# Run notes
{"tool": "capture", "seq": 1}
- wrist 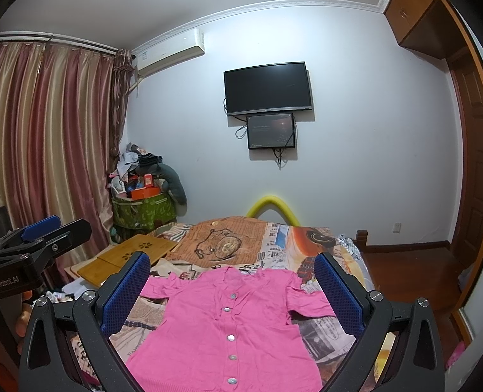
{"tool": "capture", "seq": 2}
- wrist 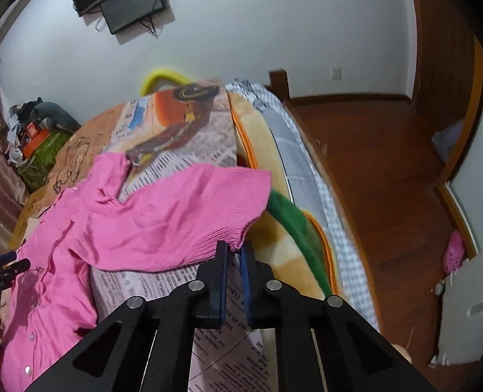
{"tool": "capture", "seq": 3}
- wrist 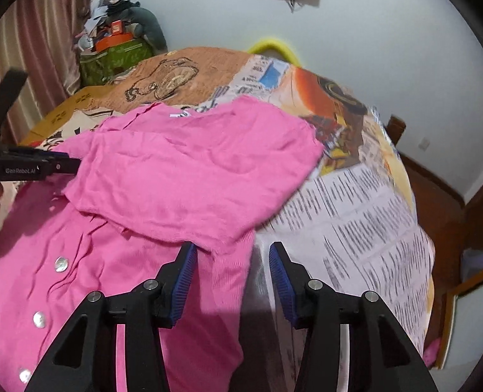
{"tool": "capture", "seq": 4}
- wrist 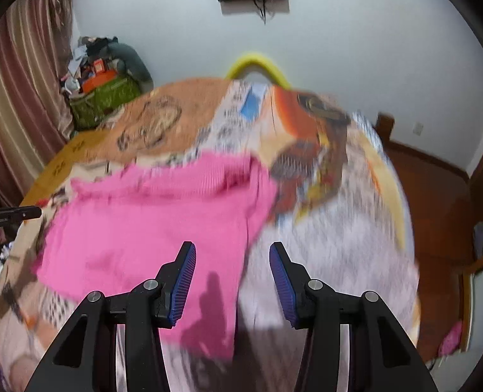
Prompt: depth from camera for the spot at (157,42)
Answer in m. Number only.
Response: 1.03

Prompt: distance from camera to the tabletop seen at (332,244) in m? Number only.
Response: 0.18

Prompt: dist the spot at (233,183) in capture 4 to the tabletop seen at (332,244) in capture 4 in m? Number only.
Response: 0.13

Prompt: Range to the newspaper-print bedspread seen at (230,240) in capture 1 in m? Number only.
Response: 0.90

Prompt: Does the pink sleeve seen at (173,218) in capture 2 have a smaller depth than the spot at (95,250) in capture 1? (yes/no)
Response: yes

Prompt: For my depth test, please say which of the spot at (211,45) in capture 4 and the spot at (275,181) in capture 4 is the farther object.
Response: spot at (211,45) in capture 4

